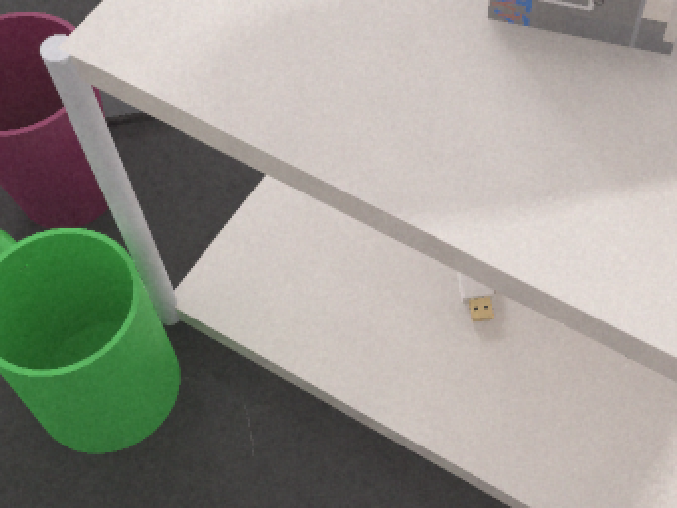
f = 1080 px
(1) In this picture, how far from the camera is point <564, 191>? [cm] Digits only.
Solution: 36.7
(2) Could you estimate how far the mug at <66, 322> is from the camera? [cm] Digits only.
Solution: 58.6
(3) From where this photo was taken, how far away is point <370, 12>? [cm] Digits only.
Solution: 41.2
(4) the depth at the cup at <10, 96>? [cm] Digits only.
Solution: 61.4
